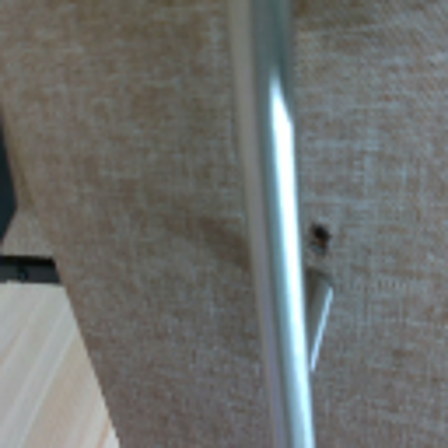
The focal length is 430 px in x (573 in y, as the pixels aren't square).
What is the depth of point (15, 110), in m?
0.151
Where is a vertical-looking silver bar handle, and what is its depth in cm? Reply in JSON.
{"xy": [257, 54], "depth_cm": 7.1}
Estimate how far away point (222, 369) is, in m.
0.170
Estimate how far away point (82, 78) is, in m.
0.136
